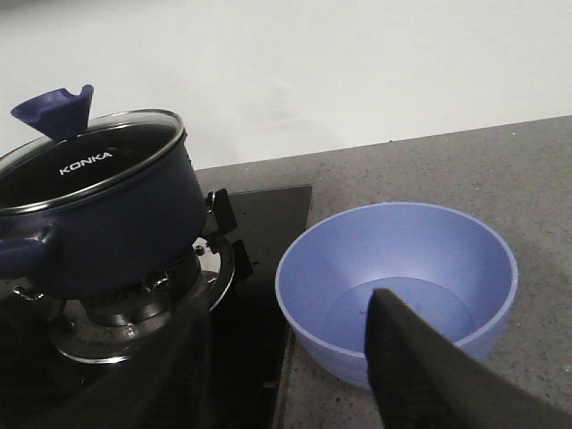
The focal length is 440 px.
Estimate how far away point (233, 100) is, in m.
0.603
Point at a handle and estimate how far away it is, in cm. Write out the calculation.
Location: (58, 113)
Endpoints: (49, 92), (64, 138)
Apparent size = √((64 - 49)² + (138 - 92)²) = 48 px
Actual size ≈ 3.8 cm
Distance from the camera = focal length · actual size / apparent size = 440 · 3.8 / 48 = 34.8 cm
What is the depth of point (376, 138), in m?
0.623
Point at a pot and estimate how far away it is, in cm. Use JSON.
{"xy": [102, 201], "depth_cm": 29.9}
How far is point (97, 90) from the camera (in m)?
0.609
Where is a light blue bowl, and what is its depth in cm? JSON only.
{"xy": [427, 252], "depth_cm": 35.1}
